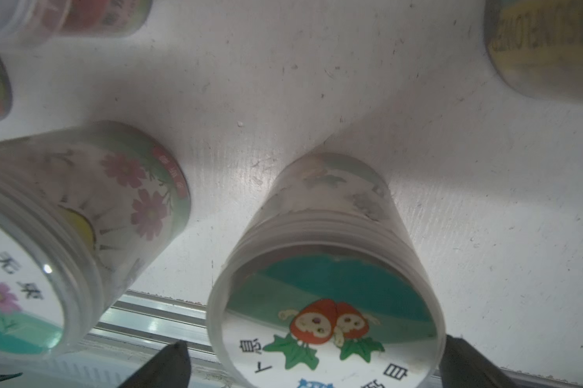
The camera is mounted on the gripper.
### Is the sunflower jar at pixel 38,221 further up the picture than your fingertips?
yes

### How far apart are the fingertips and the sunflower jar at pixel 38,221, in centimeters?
10.1cm

